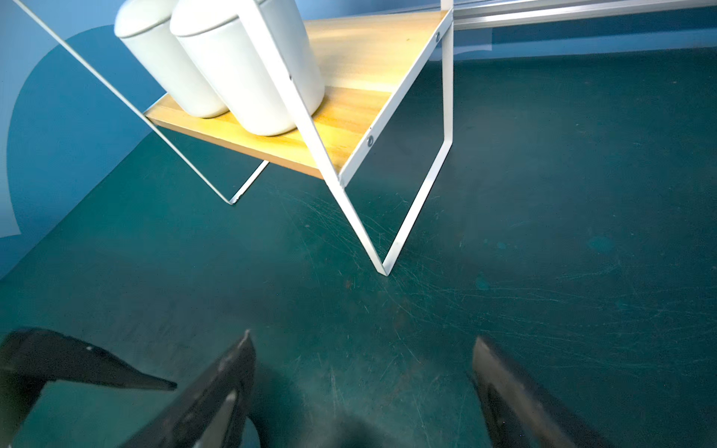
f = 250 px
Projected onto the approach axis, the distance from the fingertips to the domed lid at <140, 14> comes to 165 millimetres.
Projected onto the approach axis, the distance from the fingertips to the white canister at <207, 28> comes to 105 millimetres.
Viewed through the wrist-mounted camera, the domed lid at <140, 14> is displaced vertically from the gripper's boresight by 129 millimetres up.
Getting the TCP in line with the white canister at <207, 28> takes 85 millimetres to the left and 112 millimetres up.
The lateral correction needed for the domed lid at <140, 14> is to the left.
